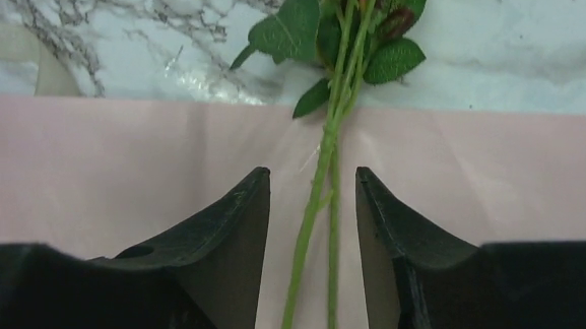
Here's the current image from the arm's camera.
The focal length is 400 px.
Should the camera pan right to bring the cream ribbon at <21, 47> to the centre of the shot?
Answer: no
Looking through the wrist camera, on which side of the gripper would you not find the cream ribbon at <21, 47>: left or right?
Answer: right
